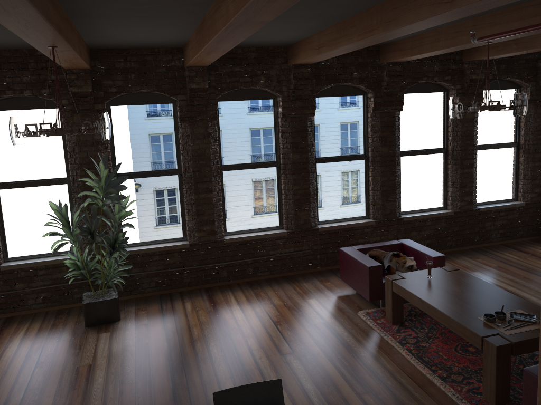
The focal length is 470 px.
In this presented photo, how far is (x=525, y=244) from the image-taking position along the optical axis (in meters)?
8.09

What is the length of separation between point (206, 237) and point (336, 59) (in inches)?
126

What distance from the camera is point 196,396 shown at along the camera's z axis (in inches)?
165

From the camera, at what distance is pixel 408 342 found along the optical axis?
16.1ft

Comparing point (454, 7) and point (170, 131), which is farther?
point (170, 131)

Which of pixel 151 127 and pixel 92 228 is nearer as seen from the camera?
pixel 92 228

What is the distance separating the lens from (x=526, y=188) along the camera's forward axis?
8252 mm

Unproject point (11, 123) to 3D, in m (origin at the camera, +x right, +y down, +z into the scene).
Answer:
(-2.09, -0.47, 3.78)

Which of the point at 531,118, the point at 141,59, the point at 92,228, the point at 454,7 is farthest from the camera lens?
the point at 531,118

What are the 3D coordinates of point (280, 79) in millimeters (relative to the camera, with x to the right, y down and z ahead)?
(140, -1454, 6690)

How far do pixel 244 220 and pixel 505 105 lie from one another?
383 cm

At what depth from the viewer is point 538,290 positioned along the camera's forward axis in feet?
20.1

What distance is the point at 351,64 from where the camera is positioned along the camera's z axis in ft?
22.8

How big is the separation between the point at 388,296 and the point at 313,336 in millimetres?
974

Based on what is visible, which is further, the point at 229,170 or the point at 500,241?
the point at 500,241

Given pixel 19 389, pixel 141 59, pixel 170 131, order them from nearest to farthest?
pixel 19 389
pixel 141 59
pixel 170 131

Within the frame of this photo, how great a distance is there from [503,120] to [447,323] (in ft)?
16.7

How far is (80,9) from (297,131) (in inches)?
146

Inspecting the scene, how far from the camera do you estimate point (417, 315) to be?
5541 mm

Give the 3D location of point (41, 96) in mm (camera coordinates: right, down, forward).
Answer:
(-2869, -1063, 5863)

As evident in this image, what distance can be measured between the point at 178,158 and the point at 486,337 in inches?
175

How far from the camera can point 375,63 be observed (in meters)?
7.06

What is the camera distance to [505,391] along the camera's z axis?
150 inches
